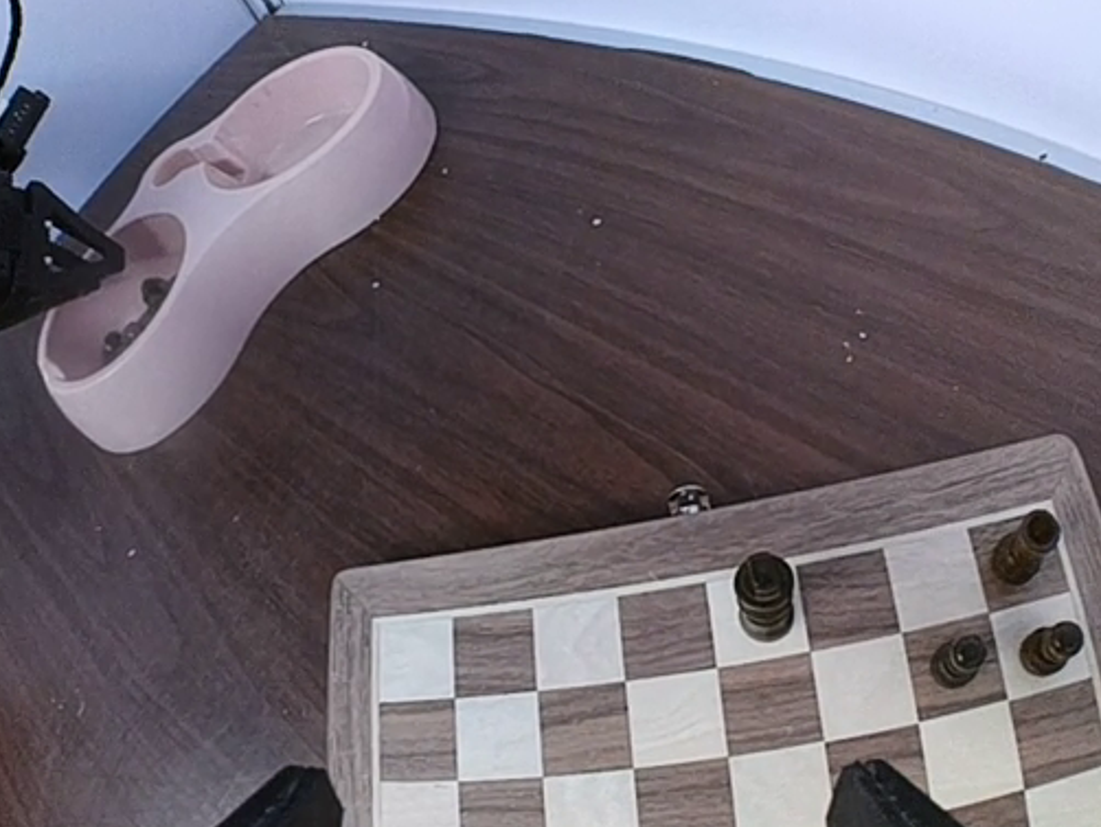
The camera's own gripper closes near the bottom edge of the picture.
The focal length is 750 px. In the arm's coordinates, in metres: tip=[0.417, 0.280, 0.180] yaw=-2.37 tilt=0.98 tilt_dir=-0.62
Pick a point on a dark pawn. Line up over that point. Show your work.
Dark pawn: at (764, 580)
Spot straight below the gripper: (704, 811)
Gap right in the image: about 0.026 m
Gap up in the image: about 0.058 m
Image right, in the arm's axes = (cos(yaw), sin(yaw)) = (cos(-2.37), sin(-2.37)) = (-0.717, -0.697)
Image up, in the arm's axes = (-sin(yaw), cos(yaw)) = (0.697, -0.717)
Move = gap right * image right + gap up * image up = 0.026 * (-0.717, -0.697) + 0.058 * (0.697, -0.717) = (0.022, -0.060) m
Target = tip + move = (0.417, 0.280) + (0.022, -0.060) = (0.439, 0.220) m
Distance to move = sqrt(0.022^2 + (-0.060)^2) = 0.064 m
Lined up already (within 0.02 m)? 0.064 >= 0.02, so no
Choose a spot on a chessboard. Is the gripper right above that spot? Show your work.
Chessboard: at (573, 760)
Spot straight below the gripper: (704, 811)
Gap right in the image: about -0.042 m
Gap up in the image: about 0.020 m
Image right, in the arm's axes = (cos(yaw), sin(yaw)) = (cos(-2.37), sin(-2.37)) = (-0.717, -0.697)
Image up, in the arm's axes = (-sin(yaw), cos(yaw)) = (0.697, -0.717)
Move = gap right * image right + gap up * image up = -0.042 * (-0.717, -0.697) + 0.020 * (0.697, -0.717) = (0.044, 0.015) m
Target = tip + move = (0.417, 0.280) + (0.044, 0.015) = (0.461, 0.295) m
Distance to move = sqrt(0.044^2 + 0.015^2) = 0.046 m
Lined up (within 0.02 m)? 0.046 >= 0.02, so no
